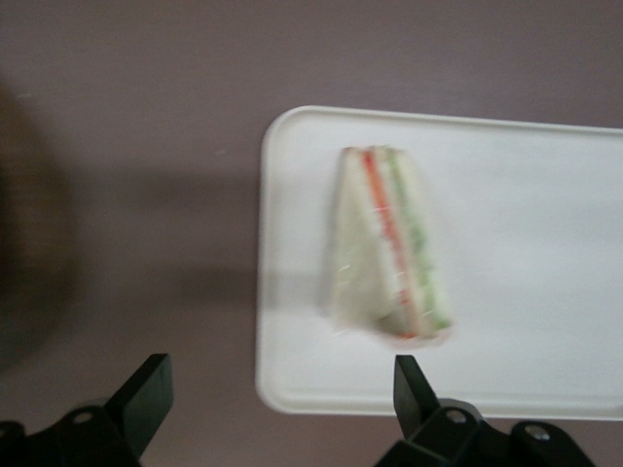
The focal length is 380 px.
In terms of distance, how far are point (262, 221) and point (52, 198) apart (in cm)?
16.8

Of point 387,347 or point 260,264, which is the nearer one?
point 260,264

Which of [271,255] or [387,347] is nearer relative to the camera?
[271,255]

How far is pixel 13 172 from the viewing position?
0.293 metres

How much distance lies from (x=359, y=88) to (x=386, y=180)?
0.243 ft

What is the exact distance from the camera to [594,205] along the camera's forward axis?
32.2cm

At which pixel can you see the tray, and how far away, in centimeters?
[526,175], 31.3 centimeters

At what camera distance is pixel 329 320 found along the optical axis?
0.331 m

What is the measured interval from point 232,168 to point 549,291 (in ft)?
0.981

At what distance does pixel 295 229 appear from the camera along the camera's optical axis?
1.020ft

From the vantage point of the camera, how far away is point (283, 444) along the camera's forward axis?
36.4cm

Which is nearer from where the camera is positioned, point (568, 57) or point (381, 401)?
point (568, 57)

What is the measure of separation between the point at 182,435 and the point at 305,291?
187 mm

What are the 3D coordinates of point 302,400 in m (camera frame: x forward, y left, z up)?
(0.348, 0.011, -0.150)

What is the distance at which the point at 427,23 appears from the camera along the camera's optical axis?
28.2 centimetres

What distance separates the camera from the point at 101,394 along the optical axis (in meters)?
0.342

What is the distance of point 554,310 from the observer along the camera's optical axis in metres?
0.344

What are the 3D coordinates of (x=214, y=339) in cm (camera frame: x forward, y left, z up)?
(33.5, 8.8, -8.9)
